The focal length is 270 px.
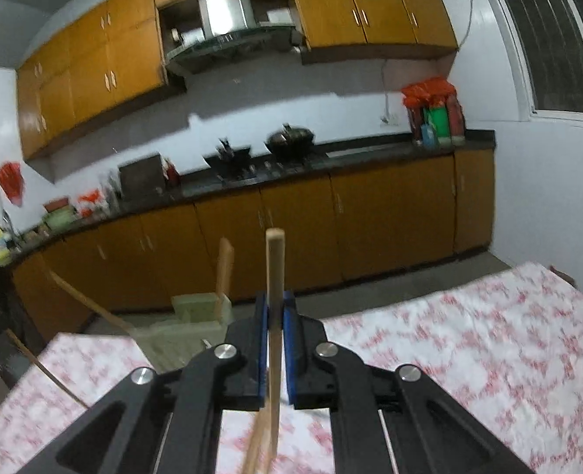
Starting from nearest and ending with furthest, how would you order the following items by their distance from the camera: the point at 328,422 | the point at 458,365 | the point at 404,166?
the point at 328,422
the point at 458,365
the point at 404,166

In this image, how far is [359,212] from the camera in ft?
4.832

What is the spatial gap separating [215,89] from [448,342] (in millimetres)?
2015

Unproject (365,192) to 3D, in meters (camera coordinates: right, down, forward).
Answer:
(0.411, -0.241, 1.435)

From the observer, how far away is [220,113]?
1778 mm

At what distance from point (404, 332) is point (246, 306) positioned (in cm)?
137.7

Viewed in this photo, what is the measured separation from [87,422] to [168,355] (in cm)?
29.8

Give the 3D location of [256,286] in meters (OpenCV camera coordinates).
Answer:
(-0.210, 0.303, 1.615)

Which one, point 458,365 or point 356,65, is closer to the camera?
point 458,365

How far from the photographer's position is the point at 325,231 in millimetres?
1507

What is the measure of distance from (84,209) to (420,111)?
9.183 feet

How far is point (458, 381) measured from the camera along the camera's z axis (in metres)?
0.276

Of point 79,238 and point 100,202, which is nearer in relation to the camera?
point 79,238

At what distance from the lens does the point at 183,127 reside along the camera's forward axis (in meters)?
1.797

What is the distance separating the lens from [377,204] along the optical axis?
4.786ft

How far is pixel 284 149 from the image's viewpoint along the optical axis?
1.561 metres

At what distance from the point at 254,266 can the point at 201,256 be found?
0.328 metres

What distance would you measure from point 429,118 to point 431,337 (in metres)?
1.822

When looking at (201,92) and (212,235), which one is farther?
(201,92)

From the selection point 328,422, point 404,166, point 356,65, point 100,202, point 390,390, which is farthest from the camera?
point 100,202

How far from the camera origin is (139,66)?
4.218 feet

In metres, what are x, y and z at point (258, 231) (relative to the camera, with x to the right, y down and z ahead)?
(-0.186, -0.033, 1.489)

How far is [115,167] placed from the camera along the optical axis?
1.860 m
